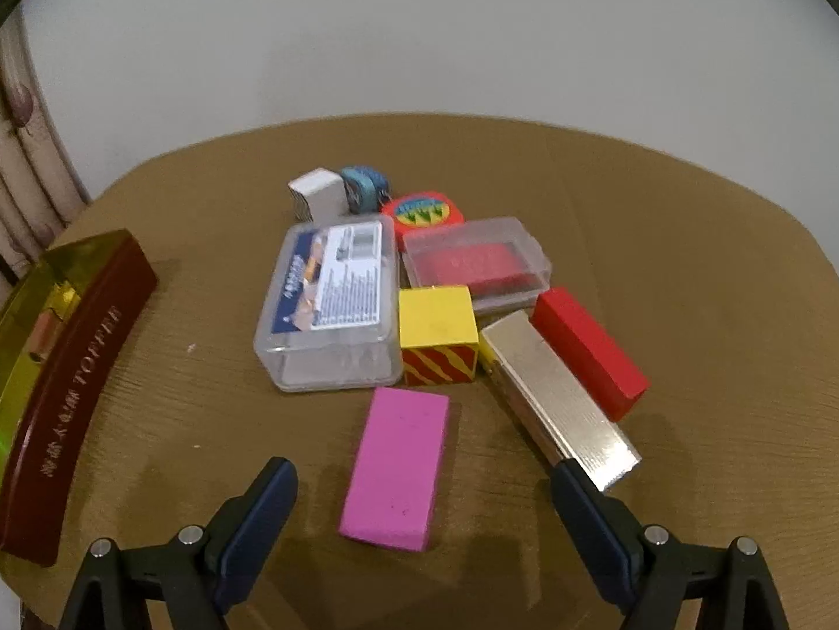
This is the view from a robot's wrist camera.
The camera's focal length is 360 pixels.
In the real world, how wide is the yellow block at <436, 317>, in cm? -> Something like 2.9 cm.
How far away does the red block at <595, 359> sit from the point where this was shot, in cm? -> Close to 12.5 cm.
